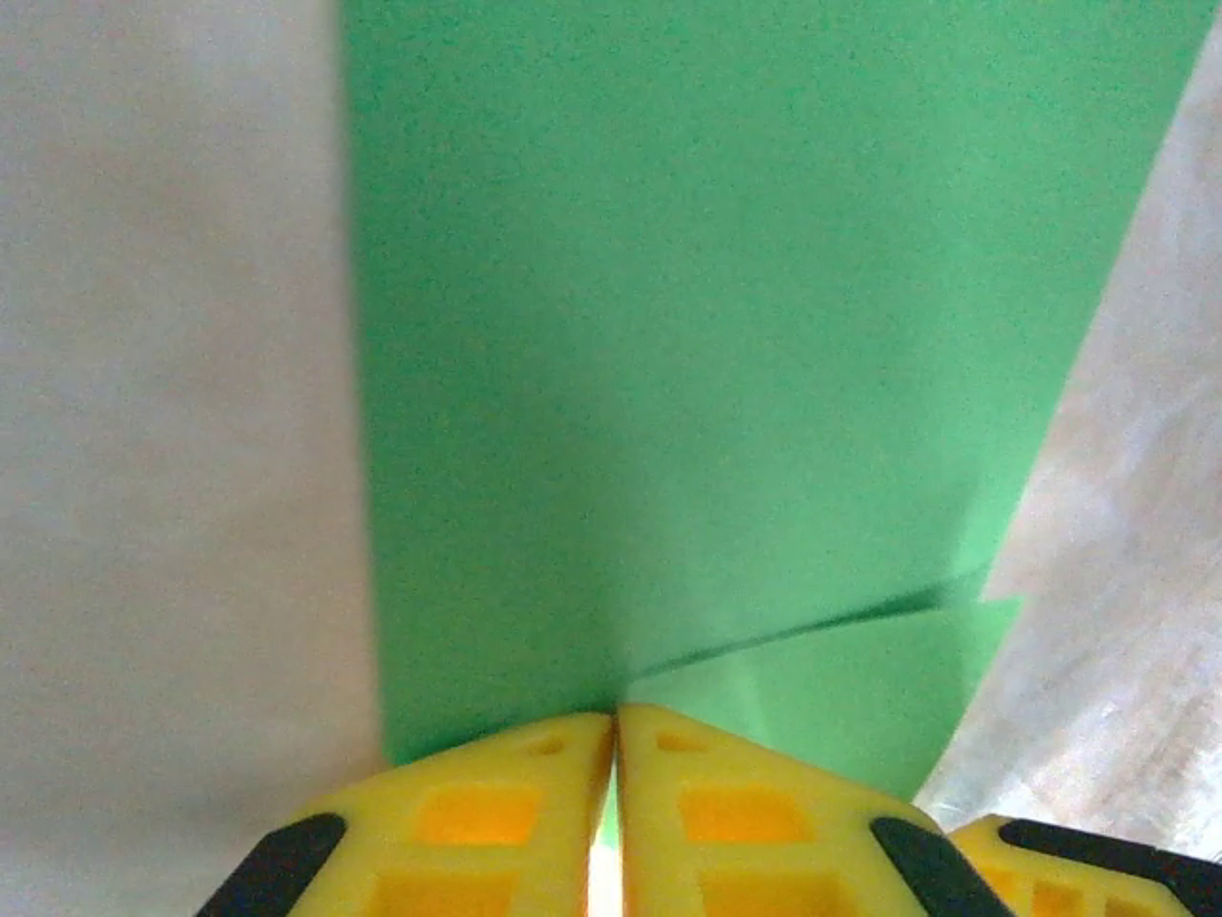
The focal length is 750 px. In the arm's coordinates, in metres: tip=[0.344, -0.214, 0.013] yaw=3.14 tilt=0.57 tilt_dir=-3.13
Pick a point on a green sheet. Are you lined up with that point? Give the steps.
Green sheet: at (732, 281)
Going straight down, the gripper lands at: (604, 738)
Error right in the image ≈ 0.013 m
Error up in the image ≈ 0.056 m
Image right, in the arm's axes = (cos(yaw), sin(yaw)) = (cos(3.14), sin(3.14)) = (-1.000, 0.002)
Image up, in the arm's axes = (-sin(yaw), cos(yaw)) = (-0.002, -1.000)
Move = error right × image right + error up × image up = 0.013 × (-1.000, 0.002) + 0.056 × (-0.002, -1.000) = (-0.013, -0.056) m
Goal = tip + move = (0.344, -0.214) + (-0.013, -0.056) = (0.331, -0.270) m
Distance to move = √((-0.013)² + (-0.056)²) = 0.057 m
Lined up (within 0.02 m)? 0.057 ≥ 0.02, so no
